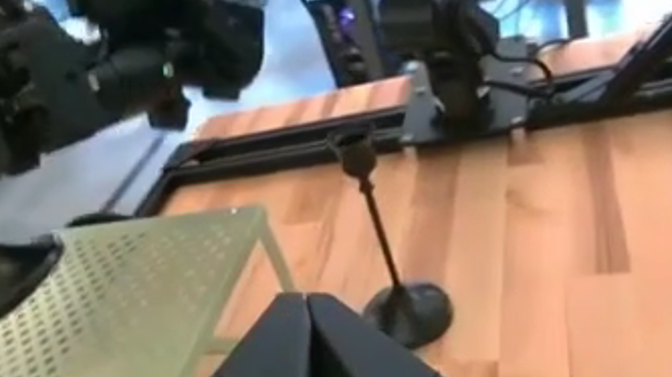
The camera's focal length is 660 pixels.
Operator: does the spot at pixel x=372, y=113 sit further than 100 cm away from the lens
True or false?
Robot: False.
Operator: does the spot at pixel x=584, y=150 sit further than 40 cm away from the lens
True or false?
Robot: True.
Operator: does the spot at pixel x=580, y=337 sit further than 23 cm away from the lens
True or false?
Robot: True.
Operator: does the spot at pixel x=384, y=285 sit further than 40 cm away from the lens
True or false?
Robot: True.
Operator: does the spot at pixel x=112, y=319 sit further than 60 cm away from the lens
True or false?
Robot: False.
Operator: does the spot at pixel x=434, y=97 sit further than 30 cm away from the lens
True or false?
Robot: True.
